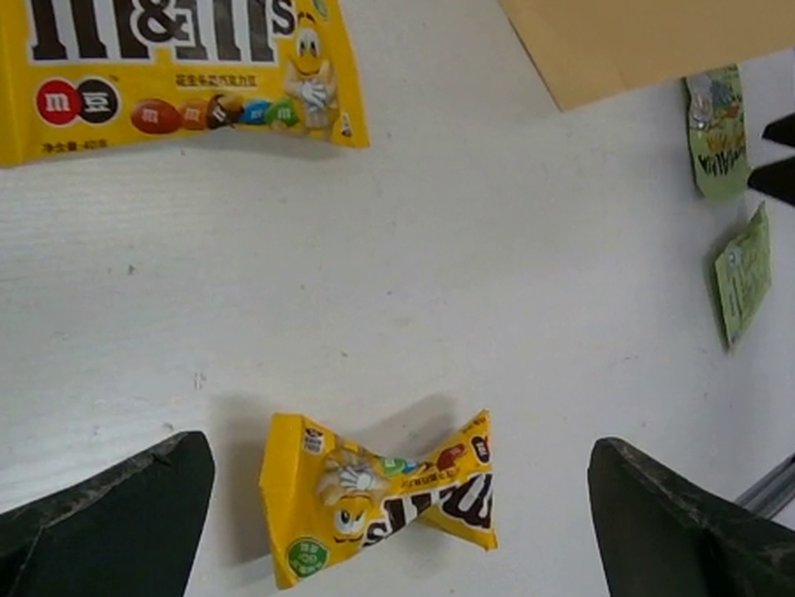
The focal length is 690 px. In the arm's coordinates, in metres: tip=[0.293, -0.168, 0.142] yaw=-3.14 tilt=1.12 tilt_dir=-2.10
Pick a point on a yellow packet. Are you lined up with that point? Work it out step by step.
Yellow packet: pixel (88, 53)
Going straight down, the gripper lands at: (147, 421)
Gap right in the image ≈ -0.029 m
Gap up in the image ≈ 0.109 m
Image right, in the arm's axes = (cos(yaw), sin(yaw)) = (cos(-3.14), sin(-3.14)) = (-1.000, -0.002)
Image up, in the arm's axes = (-sin(yaw), cos(yaw)) = (0.002, -1.000)
Move = gap right × image right + gap up × image up = -0.029 × (-1.000, -0.002) + 0.109 × (0.002, -1.000) = (0.029, -0.109) m
New position = tip + move = (0.293, -0.168) + (0.029, -0.109) = (0.322, -0.277) m
Length of the move = √(0.029² + (-0.109)²) = 0.113 m
Lined up (within 0.02 m)? 0.113 ≥ 0.02, so no
